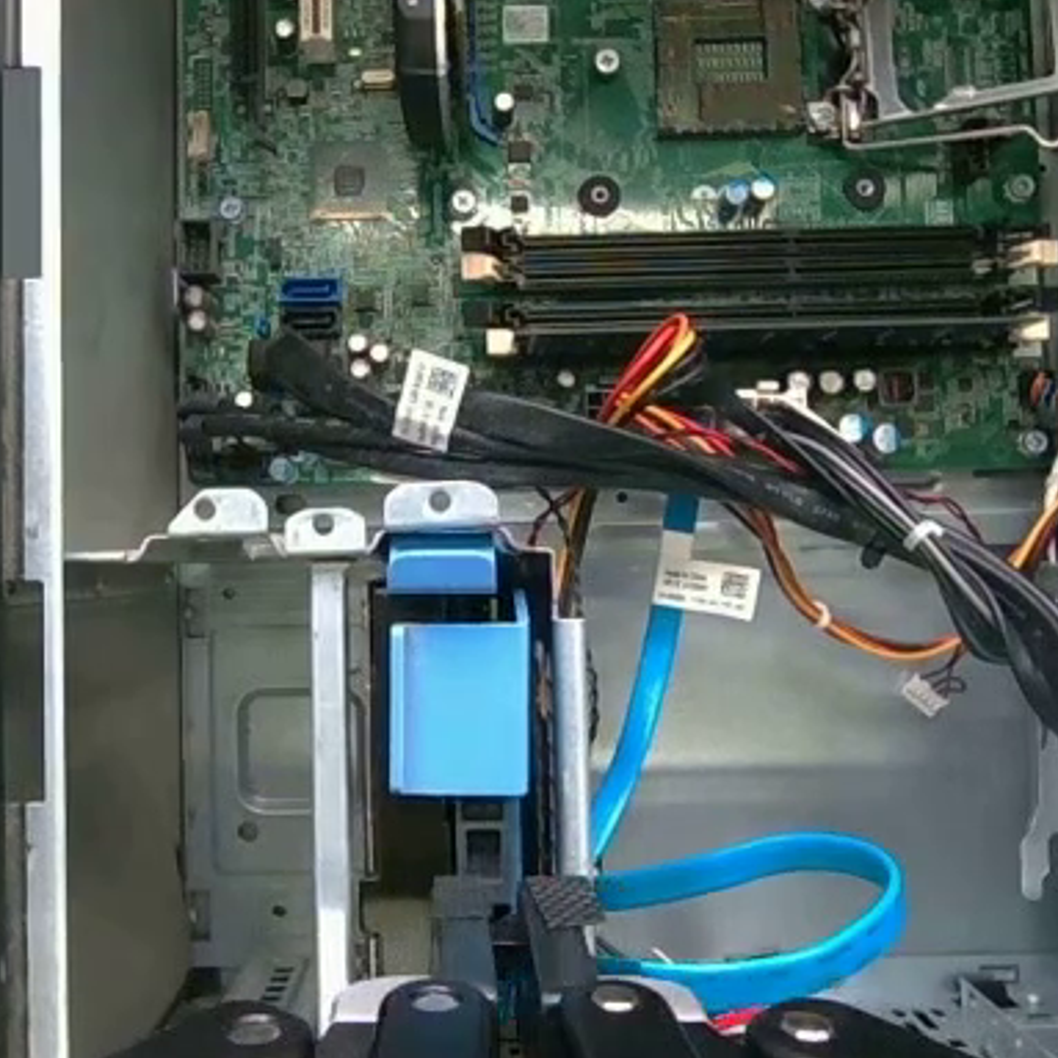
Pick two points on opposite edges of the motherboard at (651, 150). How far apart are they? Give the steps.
Real size ≈ 24.2 cm
Edge pixels: (183, 150), (1037, 150)
Size in pixels = 1037 - 183 = 854 px
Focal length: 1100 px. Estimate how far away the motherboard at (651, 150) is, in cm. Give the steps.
Depth = focal length × real size / size in pixels = 1100 × 24.2 / 854 = 31.2 cm
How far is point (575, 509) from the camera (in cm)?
26.0
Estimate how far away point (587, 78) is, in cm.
31.4
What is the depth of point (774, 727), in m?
0.320
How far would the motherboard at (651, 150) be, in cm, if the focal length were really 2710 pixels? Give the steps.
Depth = focal length × real size / size in pixels = 2710 × 24.2 / 854 = 76.8 cm
